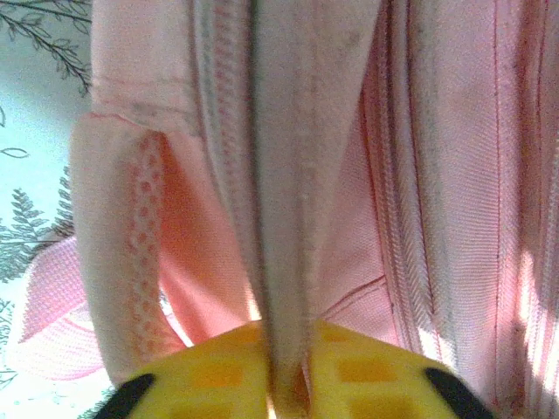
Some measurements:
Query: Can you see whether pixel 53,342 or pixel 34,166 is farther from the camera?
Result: pixel 53,342
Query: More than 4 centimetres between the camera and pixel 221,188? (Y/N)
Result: Y
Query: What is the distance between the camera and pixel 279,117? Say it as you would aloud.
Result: seven centimetres
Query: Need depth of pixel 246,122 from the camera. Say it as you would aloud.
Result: seven centimetres
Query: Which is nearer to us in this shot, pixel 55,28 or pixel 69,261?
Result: pixel 55,28
